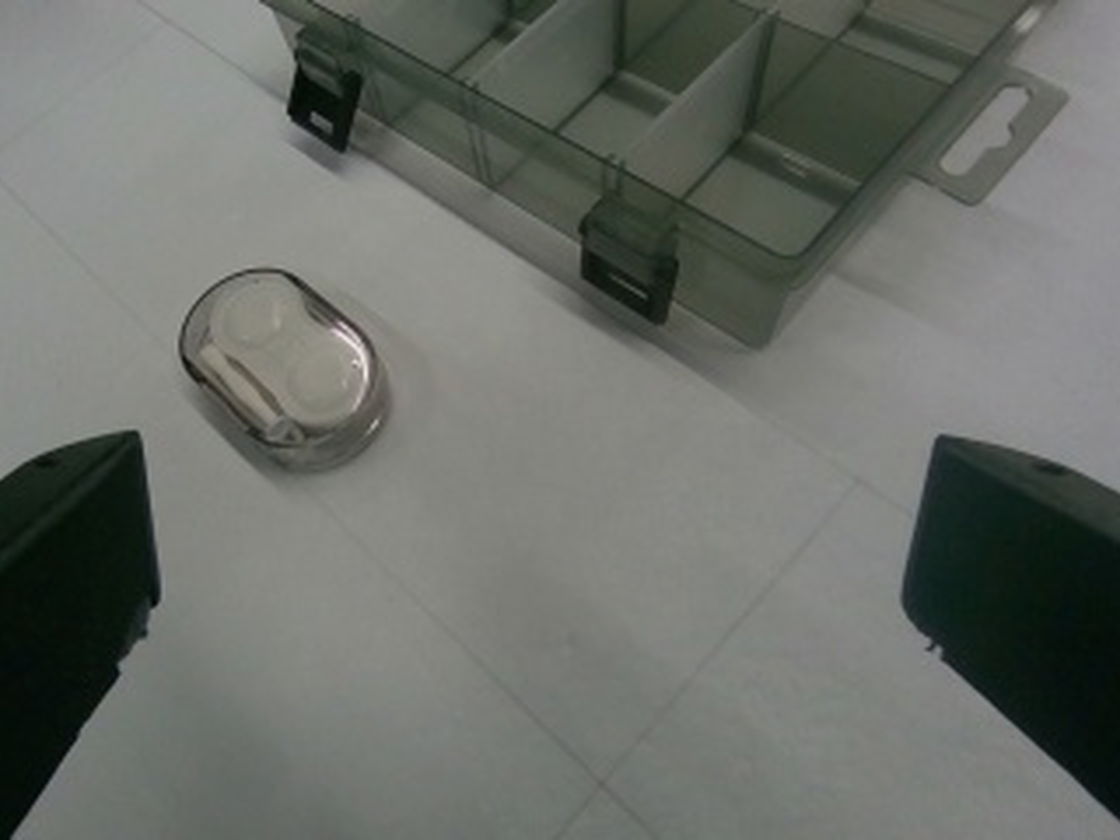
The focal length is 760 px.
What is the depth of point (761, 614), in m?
0.171
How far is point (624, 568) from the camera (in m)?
0.181
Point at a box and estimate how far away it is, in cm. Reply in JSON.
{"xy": [694, 141], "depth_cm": 20.5}
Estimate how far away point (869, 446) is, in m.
0.183
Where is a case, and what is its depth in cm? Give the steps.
Pixel: (285, 369)
Edges: (232, 418), (342, 315)
Size in the image = sqrt((342 - 232)^2 + (418 - 315)^2) = 151 px
Actual size: about 4.0 cm
Distance from the camera = focal length * actual size / size in the image = 760 * 4.0 / 151 = 20.1 cm
